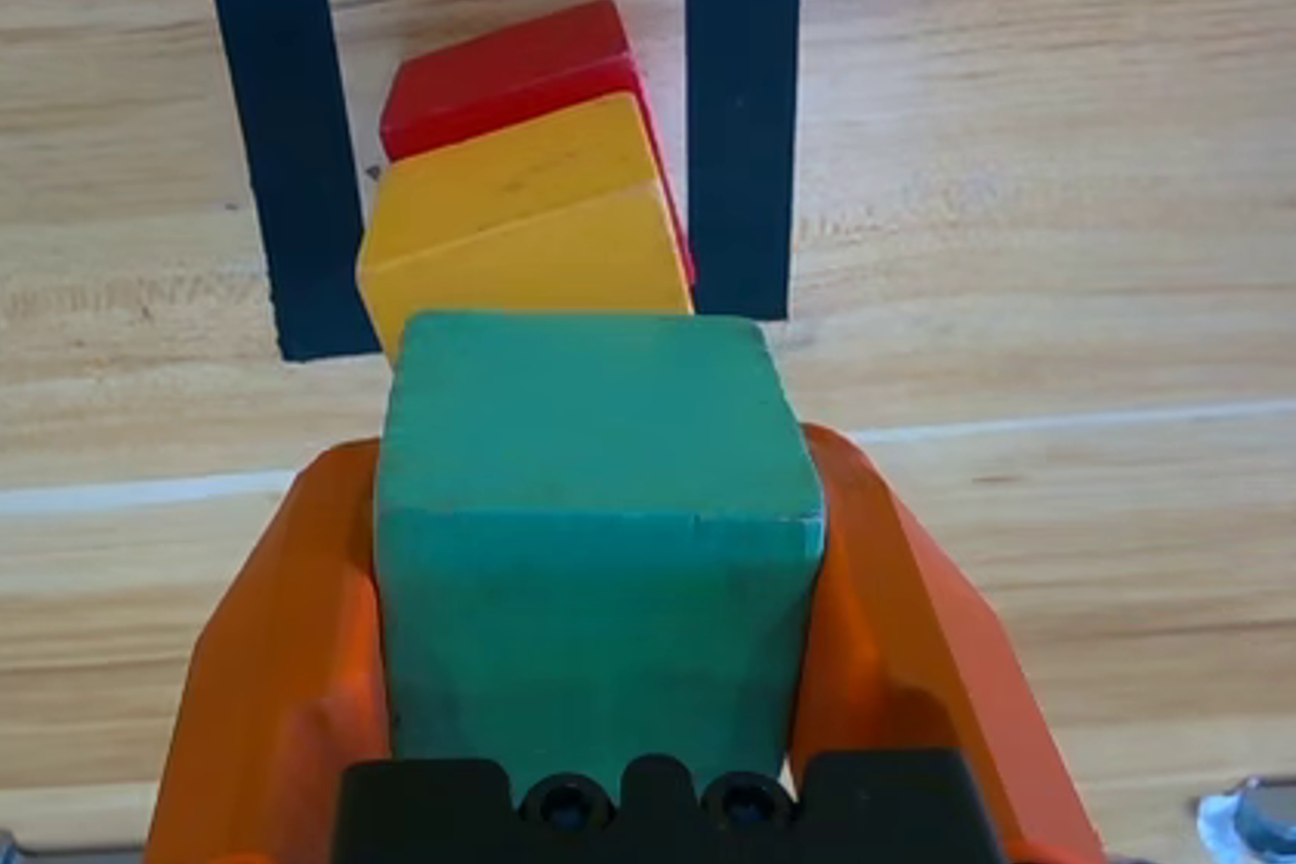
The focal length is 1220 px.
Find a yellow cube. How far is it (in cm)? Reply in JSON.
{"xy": [535, 217], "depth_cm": 14.7}
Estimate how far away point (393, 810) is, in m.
0.077
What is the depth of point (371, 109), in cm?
22.2
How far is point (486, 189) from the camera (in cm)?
15.9
